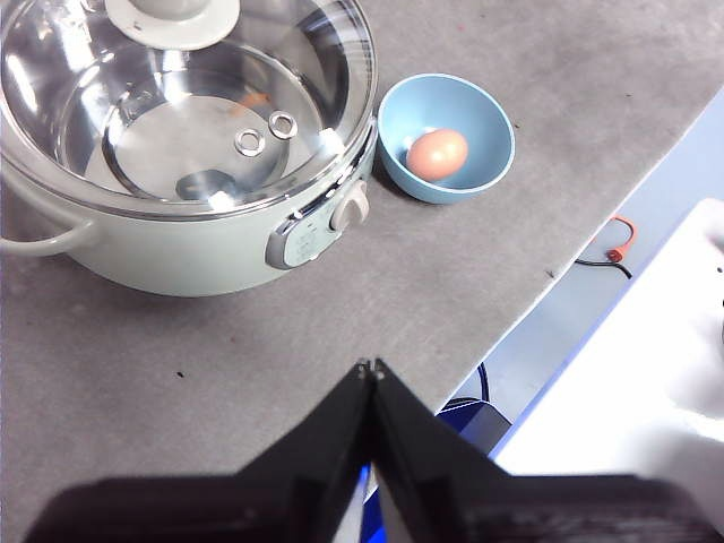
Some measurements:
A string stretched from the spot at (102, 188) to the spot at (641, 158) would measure 50 centimeters.
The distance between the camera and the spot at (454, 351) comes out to 41 centimeters.
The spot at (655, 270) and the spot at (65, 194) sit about 47 centimeters from each other.
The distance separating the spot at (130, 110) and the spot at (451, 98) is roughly 27 centimeters.
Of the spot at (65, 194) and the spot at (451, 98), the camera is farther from the spot at (451, 98).
